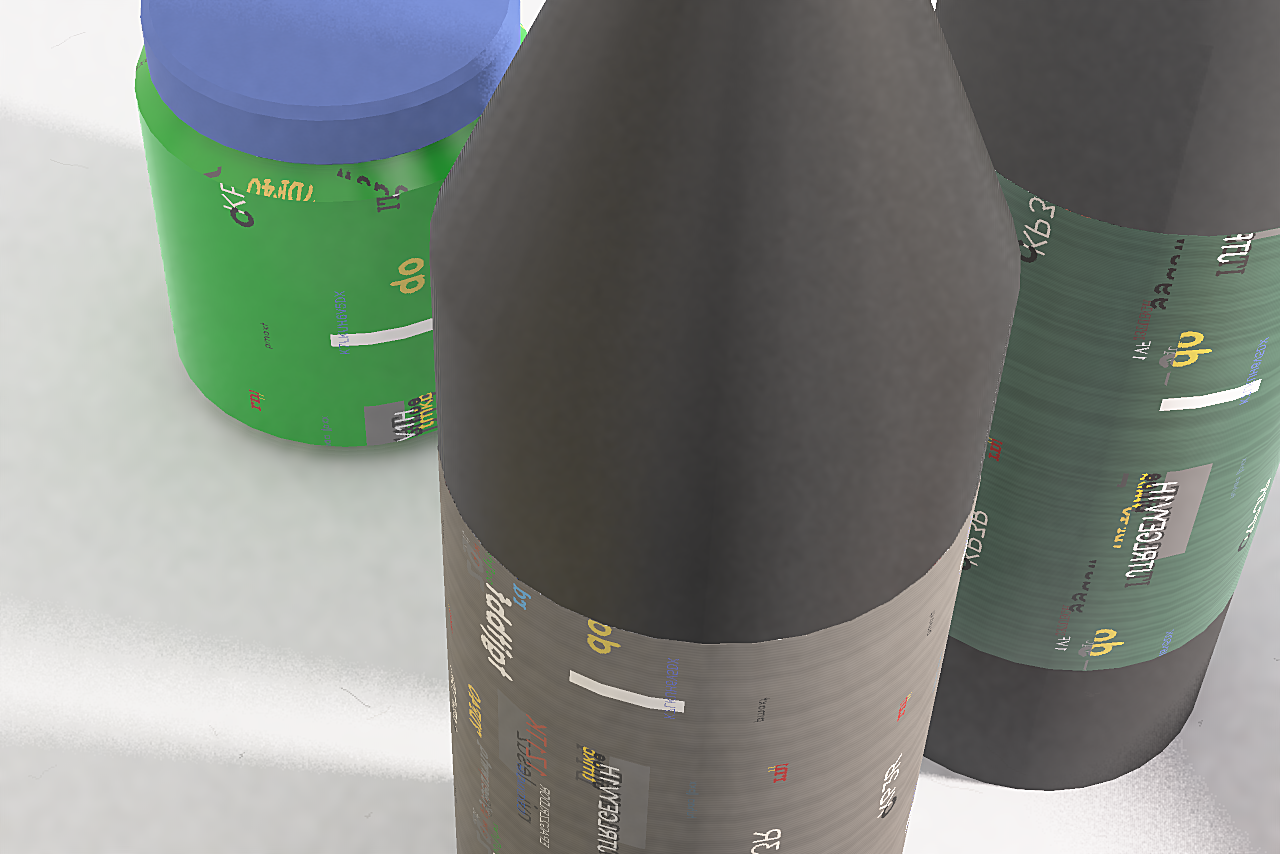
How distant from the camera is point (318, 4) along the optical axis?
0.473m

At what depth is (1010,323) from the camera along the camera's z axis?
292 millimetres

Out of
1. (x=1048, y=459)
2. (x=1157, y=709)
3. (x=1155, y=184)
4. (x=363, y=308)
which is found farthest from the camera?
(x=363, y=308)

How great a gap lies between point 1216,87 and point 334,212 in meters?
0.194

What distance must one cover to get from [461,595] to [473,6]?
7.25 inches

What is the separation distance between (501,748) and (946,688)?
139mm

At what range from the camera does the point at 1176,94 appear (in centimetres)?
33.6

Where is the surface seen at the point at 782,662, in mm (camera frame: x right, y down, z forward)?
(19, 31, 303)

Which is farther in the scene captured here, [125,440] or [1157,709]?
[125,440]

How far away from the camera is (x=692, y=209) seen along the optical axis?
261 millimetres

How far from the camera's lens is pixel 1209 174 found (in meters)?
0.346

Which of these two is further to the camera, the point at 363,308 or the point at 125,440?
the point at 125,440

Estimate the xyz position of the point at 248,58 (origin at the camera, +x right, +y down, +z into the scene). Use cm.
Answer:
(-7.8, -7.3, 46.0)

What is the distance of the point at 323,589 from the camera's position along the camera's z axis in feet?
1.622

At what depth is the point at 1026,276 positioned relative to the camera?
0.372 meters

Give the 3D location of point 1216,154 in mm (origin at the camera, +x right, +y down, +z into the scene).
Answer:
(85, -40, 343)

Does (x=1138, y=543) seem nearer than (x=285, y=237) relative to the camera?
Yes

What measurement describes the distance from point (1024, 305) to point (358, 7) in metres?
0.167

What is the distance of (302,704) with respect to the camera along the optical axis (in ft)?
1.554

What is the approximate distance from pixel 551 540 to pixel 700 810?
0.180ft

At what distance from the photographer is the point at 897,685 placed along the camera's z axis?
324 millimetres

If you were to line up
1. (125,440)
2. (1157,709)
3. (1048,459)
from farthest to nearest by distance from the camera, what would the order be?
(125,440)
(1157,709)
(1048,459)

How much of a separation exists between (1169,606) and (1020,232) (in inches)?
3.73
